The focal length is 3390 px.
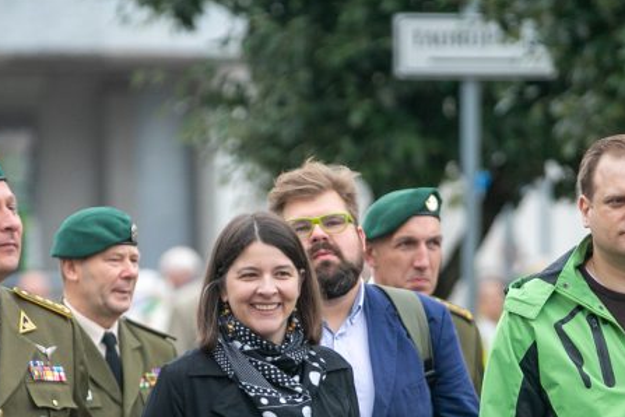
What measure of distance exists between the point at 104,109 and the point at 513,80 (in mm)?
20592

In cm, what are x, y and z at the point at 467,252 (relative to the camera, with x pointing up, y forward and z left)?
(-24, 1827, -84)

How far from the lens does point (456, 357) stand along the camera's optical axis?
34.0 ft

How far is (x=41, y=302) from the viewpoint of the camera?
8.96 meters

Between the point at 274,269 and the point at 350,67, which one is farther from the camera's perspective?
the point at 350,67

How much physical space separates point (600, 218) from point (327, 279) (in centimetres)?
133

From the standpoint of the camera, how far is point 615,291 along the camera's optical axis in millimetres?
8950

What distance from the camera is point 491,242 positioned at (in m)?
60.3

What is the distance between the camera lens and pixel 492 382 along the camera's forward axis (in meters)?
8.87

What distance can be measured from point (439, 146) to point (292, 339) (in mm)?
13485

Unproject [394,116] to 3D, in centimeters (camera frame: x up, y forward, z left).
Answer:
(60, 2205, -54)

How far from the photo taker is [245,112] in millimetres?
24536

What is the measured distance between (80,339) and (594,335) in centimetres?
139

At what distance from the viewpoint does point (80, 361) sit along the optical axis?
8946 mm

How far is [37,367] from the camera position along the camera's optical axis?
8.59 metres

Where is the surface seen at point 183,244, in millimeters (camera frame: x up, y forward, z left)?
(-454, 43085, 1636)

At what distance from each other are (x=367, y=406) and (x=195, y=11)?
1333 cm

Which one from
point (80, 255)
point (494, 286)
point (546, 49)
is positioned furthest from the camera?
point (494, 286)

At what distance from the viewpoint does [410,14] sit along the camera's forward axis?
67.0 feet

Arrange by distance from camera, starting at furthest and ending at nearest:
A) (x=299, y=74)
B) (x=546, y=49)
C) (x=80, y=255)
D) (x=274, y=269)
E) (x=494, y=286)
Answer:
(x=494, y=286) > (x=299, y=74) > (x=546, y=49) > (x=80, y=255) > (x=274, y=269)

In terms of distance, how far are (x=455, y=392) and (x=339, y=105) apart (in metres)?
12.0

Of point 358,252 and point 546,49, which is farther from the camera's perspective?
point 546,49

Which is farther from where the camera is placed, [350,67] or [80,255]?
[350,67]
